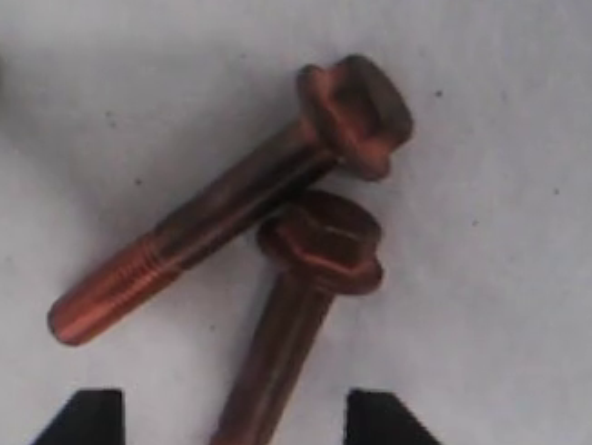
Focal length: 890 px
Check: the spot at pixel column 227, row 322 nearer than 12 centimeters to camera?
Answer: no
